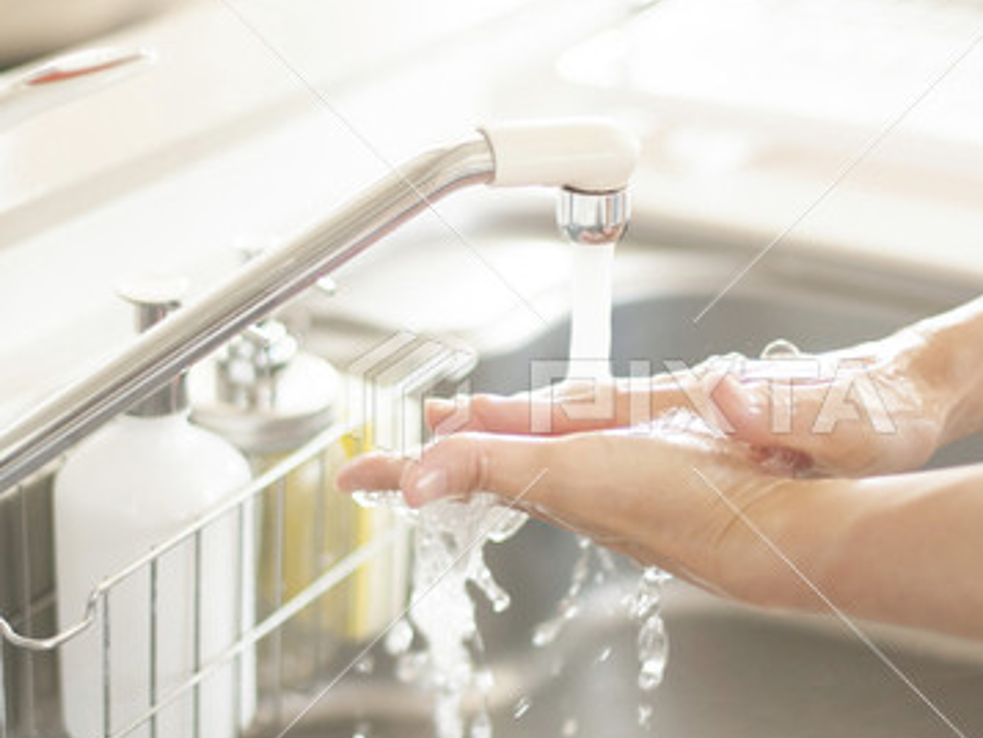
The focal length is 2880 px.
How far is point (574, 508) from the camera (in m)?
1.05
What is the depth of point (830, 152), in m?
1.44
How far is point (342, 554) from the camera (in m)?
1.20
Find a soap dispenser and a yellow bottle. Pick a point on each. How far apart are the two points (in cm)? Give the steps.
Soap dispenser: at (163, 593), depth ~ 108.8 cm
Yellow bottle: at (307, 497), depth ~ 117.0 cm
Gap across the image ~ 5.7 cm
Depth gap = 117.0 - 108.8 = 8.2 cm
Total distance = sqrt(gap across the image**2 + depth gap**2) = sqrt(5.7**2 + 8.2**2) = 10.0 cm
